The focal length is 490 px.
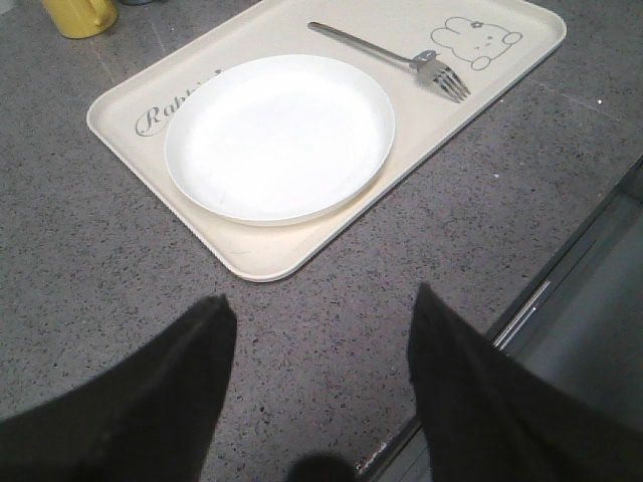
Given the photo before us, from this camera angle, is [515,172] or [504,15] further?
[504,15]

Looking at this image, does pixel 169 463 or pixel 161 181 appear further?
pixel 161 181

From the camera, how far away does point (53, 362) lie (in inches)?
12.55

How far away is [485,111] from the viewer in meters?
0.407

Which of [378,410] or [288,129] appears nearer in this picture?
[378,410]

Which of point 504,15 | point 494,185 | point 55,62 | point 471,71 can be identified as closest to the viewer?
point 494,185

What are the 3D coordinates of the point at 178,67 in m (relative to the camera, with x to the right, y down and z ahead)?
(-0.140, -0.147, 0.482)

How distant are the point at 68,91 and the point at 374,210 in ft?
1.088

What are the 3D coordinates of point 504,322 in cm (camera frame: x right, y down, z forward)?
(11.4, 6.5, 31.1)

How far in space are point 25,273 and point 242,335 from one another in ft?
0.576

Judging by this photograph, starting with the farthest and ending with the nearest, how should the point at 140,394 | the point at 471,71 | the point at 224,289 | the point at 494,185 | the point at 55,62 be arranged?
the point at 55,62, the point at 471,71, the point at 494,185, the point at 224,289, the point at 140,394

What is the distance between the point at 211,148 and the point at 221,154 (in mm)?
12

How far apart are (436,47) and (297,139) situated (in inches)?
6.51

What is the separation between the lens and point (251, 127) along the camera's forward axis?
0.421 m

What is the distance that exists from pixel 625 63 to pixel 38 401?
509mm

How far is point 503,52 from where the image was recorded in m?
0.444

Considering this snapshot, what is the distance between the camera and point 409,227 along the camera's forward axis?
0.350 metres

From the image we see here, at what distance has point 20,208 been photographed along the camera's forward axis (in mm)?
401

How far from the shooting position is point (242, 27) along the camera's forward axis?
1.673ft

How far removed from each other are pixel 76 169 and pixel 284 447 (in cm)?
29.0

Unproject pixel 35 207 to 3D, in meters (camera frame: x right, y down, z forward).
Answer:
(-0.230, -0.009, 0.399)

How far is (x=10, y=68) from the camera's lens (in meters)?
0.519

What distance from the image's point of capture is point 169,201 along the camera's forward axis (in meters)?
0.381
